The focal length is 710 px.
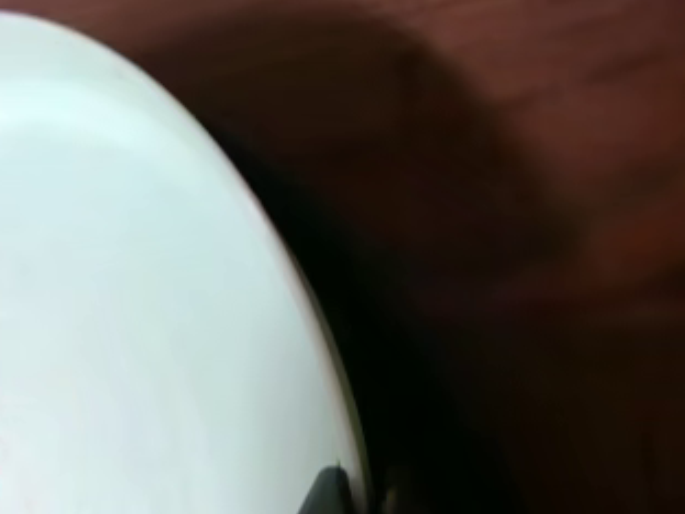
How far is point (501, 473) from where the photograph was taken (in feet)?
0.482

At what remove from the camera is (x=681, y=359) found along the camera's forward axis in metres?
0.141

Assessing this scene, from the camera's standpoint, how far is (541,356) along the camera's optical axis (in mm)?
150

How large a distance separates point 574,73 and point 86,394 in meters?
0.126

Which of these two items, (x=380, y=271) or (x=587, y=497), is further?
(x=380, y=271)

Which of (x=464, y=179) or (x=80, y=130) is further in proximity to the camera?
(x=464, y=179)

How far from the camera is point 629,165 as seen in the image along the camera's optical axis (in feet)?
0.509

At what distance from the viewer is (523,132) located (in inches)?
6.50

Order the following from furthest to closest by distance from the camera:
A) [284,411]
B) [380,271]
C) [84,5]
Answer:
[84,5] > [380,271] > [284,411]

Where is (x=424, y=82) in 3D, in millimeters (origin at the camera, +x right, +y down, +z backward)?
(21, -43, -177)

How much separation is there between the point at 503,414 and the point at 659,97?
0.078 meters

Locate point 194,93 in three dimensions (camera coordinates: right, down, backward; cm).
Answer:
(-4.2, -4.6, -20.1)

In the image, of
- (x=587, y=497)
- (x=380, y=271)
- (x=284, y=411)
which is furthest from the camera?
(x=380, y=271)

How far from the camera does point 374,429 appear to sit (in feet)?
0.521

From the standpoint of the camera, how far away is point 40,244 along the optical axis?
126 millimetres

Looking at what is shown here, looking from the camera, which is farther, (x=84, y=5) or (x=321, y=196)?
(x=84, y=5)

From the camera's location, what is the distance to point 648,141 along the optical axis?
15.5 cm

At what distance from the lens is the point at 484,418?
15.1 centimetres

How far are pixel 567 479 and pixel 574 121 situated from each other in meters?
0.078

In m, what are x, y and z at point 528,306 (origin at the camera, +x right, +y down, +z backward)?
(0.040, 0.011, -0.154)

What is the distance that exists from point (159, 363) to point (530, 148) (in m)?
0.096

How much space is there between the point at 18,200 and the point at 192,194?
3.7 centimetres

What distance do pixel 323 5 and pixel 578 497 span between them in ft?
0.454
